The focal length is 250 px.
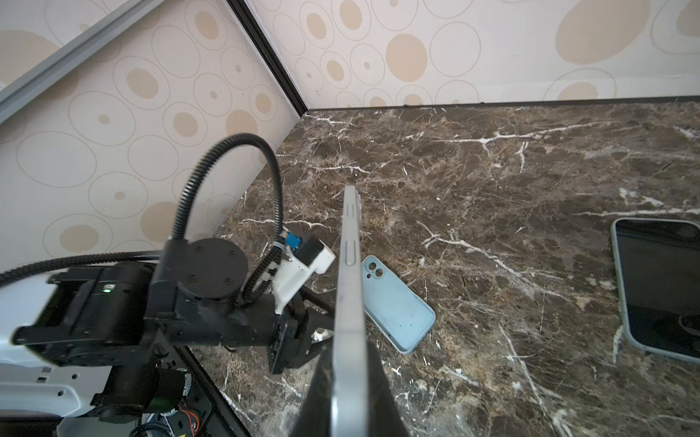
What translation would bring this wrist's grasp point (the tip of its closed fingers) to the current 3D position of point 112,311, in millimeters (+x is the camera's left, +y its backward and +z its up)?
(204, -117, -27)

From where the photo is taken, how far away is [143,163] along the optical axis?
1.967 feet

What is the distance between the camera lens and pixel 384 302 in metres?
0.40

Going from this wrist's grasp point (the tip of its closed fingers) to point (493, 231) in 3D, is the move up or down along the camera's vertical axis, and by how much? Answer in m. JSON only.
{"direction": "up", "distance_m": 0.029}

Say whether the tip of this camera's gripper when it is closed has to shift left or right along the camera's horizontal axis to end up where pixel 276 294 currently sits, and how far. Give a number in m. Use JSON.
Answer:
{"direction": "left", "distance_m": 0.085}

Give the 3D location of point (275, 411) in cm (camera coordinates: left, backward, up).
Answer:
(11.5, -37.9, -28.3)

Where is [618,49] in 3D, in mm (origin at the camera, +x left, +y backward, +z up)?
(-431, -392, 252)

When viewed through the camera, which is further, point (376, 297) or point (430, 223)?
point (430, 223)

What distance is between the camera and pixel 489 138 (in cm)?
47.9

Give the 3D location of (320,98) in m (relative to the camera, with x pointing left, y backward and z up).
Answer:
(0.100, -0.835, 0.376)

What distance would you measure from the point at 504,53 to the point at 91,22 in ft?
2.71

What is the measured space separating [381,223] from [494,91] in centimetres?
37.5

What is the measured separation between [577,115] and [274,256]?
1.795 ft

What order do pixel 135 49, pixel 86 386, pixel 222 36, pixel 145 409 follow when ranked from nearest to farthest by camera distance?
1. pixel 86 386
2. pixel 145 409
3. pixel 135 49
4. pixel 222 36

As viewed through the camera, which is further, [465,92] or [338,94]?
[338,94]

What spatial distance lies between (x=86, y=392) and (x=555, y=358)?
23.16 inches

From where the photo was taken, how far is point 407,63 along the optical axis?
0.59 m

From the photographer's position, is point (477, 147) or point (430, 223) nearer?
point (430, 223)

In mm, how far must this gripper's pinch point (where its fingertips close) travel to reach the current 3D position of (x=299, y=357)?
226

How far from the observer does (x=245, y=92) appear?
0.76 m

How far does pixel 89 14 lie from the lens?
0.49 meters

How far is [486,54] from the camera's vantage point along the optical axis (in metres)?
0.49

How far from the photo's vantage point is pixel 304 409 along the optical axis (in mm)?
63

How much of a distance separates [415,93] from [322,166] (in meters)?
0.30

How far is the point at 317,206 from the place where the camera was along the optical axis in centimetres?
58.4

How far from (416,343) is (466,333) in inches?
2.66

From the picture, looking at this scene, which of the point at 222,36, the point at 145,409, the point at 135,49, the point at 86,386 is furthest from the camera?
the point at 222,36
